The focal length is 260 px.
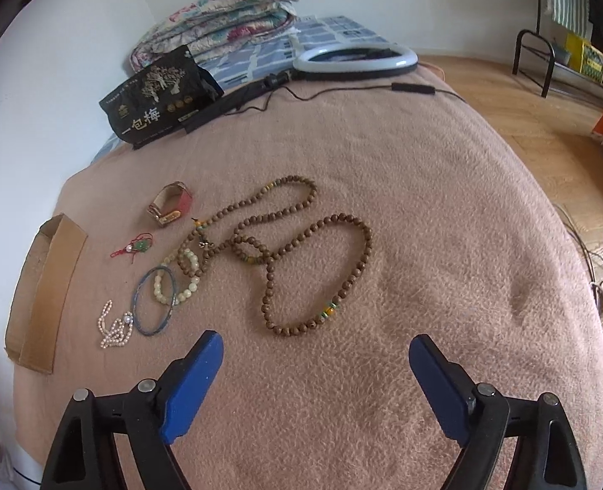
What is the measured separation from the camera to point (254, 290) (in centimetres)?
20.4

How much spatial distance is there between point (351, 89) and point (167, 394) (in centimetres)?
43.4

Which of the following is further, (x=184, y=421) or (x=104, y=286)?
(x=104, y=286)

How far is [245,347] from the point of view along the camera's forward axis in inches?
7.12

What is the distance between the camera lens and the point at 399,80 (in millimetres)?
350

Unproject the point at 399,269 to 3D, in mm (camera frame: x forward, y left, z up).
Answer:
(184, -73, -18)

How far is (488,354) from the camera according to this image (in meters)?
0.131

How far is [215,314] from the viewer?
7.89 inches

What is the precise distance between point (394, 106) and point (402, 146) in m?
0.100

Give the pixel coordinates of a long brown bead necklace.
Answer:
[312, 260]

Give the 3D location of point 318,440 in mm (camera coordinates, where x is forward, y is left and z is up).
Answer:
(133, -10, -127)

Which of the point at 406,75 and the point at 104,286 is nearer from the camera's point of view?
the point at 104,286

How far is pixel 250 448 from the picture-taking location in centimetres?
13.7

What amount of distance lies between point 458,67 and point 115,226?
5.639 feet

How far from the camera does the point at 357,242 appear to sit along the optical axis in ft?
0.672

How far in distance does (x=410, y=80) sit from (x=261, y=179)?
31.9cm

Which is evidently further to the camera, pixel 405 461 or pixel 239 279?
pixel 239 279

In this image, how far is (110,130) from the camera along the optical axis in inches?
28.54
